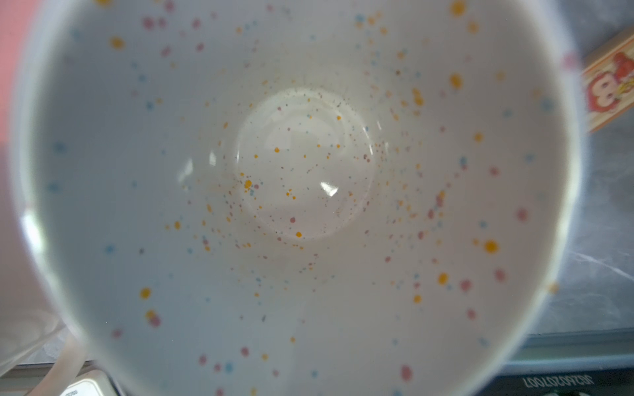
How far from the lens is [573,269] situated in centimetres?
13.8

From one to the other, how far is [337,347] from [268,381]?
0.063 feet

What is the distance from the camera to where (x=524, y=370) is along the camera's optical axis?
0.147 m

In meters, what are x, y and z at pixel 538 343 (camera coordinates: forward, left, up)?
(0.148, -0.152, -0.095)

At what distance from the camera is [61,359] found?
0.118 meters

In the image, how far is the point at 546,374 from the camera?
14.5 cm

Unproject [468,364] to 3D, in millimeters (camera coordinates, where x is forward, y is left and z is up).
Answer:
(45, -32, -32)

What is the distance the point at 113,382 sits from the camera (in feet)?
0.498

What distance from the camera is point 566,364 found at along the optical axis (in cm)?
14.7

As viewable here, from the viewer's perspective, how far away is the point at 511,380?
147 millimetres

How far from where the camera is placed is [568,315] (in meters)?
0.143

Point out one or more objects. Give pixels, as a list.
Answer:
- speckled cup (309, 172)
